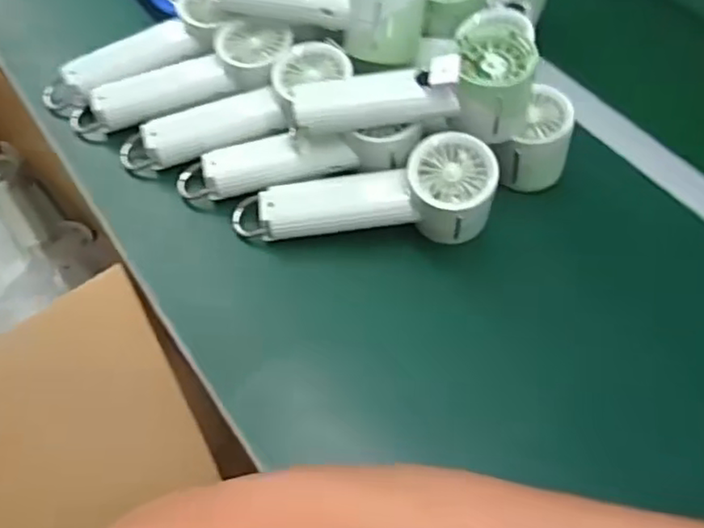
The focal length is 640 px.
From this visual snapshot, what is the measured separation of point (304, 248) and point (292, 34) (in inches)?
7.59

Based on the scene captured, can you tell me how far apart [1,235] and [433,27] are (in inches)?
22.89

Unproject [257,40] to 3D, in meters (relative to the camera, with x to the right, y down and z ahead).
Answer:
(-0.080, -0.190, 0.532)

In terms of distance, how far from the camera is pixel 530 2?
1.998 ft

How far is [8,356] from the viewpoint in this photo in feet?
1.563

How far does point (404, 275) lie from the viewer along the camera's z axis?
1.895 feet

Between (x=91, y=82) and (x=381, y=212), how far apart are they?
0.903 feet

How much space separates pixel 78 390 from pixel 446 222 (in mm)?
315

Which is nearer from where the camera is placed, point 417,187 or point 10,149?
point 417,187

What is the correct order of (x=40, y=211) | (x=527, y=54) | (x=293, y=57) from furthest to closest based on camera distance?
(x=40, y=211), (x=293, y=57), (x=527, y=54)

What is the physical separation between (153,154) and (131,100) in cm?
6.4

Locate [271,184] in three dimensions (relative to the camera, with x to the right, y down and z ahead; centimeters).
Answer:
(-6.1, -6.0, 48.1)

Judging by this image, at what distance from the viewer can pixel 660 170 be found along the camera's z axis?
1.870ft

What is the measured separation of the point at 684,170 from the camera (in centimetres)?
56.0

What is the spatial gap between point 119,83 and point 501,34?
31.5cm

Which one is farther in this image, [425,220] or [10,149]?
[10,149]

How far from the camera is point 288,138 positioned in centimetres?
49.7

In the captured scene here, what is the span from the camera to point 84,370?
1.662ft

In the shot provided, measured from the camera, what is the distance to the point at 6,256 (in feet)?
2.545

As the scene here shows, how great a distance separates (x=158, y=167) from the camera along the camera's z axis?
20.48 inches

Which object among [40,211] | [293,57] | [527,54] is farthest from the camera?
[40,211]

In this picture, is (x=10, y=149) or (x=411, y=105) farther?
(x=10, y=149)

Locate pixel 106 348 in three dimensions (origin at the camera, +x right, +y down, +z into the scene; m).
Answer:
(-0.192, 0.065, 0.505)
